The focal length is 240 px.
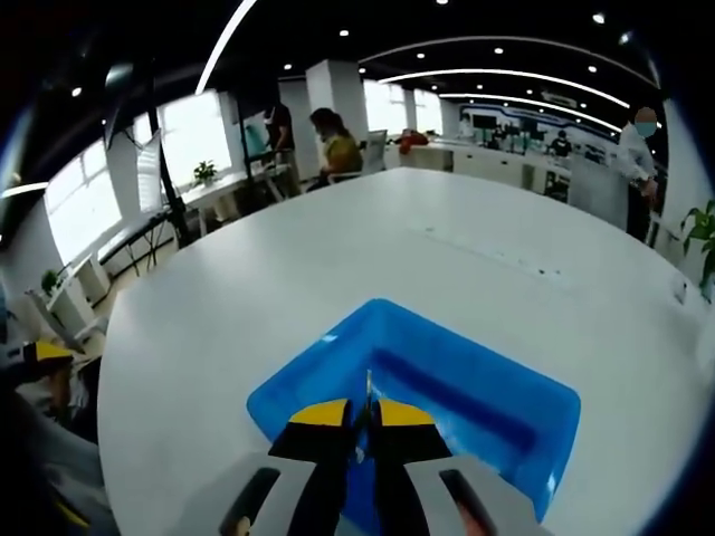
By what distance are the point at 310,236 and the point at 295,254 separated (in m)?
0.064

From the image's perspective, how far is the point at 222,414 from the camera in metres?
0.153

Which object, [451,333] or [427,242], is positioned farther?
[427,242]

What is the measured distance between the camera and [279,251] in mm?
375

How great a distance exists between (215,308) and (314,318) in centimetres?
14.8

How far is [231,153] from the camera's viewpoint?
331.0 centimetres

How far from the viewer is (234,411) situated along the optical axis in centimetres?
15.6

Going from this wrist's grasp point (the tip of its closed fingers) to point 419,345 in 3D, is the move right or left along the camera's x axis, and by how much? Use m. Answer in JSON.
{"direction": "right", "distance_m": 0.037}

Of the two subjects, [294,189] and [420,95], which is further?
[420,95]

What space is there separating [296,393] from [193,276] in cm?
34.8

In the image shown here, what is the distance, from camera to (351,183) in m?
0.736

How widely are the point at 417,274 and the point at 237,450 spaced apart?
0.871ft

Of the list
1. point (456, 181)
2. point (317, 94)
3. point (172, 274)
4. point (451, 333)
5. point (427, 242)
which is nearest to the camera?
point (451, 333)

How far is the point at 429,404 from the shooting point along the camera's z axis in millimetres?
150

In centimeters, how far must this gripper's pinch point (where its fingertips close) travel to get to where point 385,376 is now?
5.2

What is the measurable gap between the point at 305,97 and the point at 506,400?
513.6 cm

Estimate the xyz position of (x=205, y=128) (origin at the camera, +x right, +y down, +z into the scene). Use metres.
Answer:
(-2.687, -2.705, 2.733)

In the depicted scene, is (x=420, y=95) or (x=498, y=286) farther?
(x=420, y=95)

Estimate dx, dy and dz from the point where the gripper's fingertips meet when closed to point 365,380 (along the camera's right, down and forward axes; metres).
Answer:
(0.000, 0.012, 0.047)

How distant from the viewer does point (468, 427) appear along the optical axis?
0.130 meters

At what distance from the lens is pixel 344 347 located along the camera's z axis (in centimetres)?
16.1

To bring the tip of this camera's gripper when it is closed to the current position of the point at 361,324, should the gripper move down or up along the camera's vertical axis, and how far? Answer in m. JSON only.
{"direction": "up", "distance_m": 0.034}

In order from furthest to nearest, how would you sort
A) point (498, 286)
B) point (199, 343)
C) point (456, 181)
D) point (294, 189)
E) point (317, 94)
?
point (317, 94)
point (294, 189)
point (456, 181)
point (498, 286)
point (199, 343)

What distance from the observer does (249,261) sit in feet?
1.190

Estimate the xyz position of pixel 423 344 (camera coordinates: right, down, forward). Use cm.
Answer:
(4.4, 4.1, 15.5)

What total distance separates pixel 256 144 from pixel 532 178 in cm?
291.2

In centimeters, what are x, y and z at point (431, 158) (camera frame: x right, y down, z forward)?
(94.5, -169.0, 270.5)
